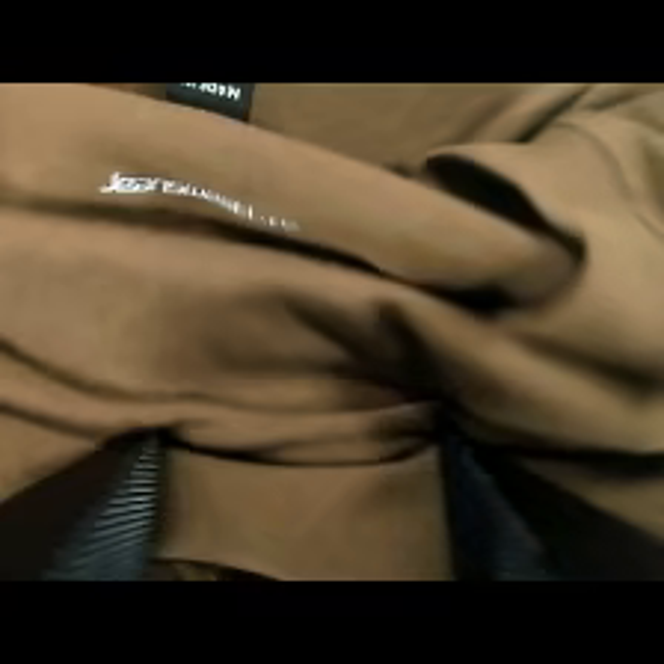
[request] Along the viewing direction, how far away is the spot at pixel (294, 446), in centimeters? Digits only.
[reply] 10.7
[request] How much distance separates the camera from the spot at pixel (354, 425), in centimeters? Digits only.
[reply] 10.7
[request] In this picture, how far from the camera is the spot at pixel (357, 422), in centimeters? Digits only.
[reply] 10.7
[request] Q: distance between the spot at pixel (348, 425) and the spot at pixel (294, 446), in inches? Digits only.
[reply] 0.3
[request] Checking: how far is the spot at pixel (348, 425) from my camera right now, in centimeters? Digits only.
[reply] 10.7
